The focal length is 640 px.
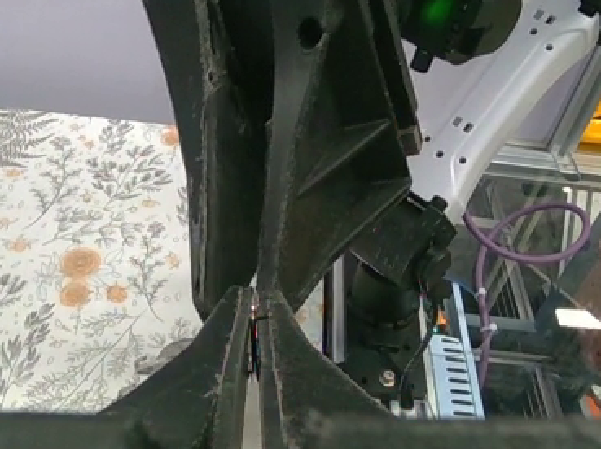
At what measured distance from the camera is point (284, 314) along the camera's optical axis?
12.6 cm

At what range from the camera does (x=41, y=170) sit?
70.4cm

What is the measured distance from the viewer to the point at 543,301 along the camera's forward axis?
2.157 feet

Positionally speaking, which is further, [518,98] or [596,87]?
[596,87]

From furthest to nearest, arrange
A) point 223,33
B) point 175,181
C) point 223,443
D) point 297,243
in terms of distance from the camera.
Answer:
point 175,181
point 223,33
point 297,243
point 223,443

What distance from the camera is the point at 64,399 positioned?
1.670ft

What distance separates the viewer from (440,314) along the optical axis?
630 millimetres

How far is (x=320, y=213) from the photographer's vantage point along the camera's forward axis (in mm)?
185

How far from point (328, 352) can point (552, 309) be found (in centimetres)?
24.1

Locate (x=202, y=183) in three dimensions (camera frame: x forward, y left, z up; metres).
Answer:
(0.182, 0.028, 0.012)

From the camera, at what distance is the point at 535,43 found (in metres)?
0.491

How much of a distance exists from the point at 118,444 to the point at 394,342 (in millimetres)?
562

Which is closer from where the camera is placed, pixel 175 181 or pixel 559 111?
pixel 175 181

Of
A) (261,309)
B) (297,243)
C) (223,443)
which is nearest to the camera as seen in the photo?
(223,443)

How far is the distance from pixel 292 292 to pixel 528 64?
0.394 meters

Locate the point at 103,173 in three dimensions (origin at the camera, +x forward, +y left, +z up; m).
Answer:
(0.715, 0.227, 0.059)

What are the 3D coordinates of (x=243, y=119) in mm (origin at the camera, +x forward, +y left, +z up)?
(198, 18, 33)

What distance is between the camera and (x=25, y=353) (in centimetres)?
53.4

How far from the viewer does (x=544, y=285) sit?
675 mm

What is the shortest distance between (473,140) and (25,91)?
23.88 inches

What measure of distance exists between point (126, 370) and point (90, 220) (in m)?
0.193

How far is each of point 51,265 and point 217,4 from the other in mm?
481

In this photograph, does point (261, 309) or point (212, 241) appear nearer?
point (261, 309)
